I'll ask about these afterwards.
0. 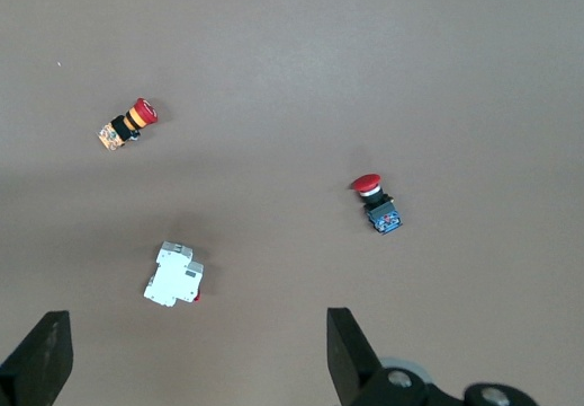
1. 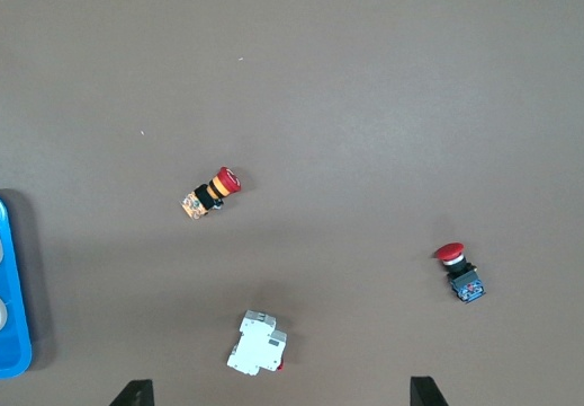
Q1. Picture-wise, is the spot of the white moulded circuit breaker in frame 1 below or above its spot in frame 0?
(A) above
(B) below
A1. (B) below

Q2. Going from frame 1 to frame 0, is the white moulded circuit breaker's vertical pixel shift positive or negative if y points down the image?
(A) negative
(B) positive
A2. (A) negative

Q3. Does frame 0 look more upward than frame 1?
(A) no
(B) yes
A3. (A) no

